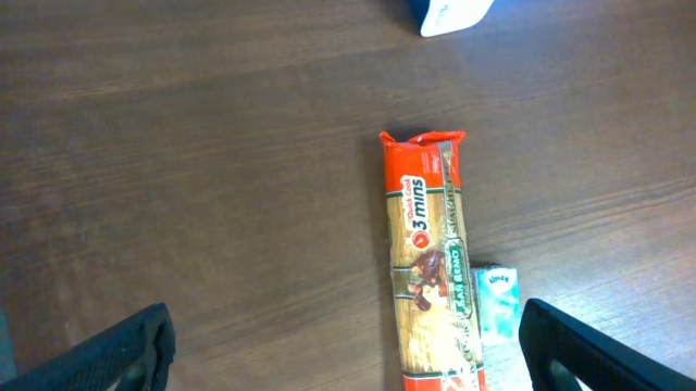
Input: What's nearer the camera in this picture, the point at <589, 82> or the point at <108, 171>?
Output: the point at <108, 171>
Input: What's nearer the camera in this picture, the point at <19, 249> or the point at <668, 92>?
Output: the point at <19, 249>
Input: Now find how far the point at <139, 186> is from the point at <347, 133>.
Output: 22.0 cm
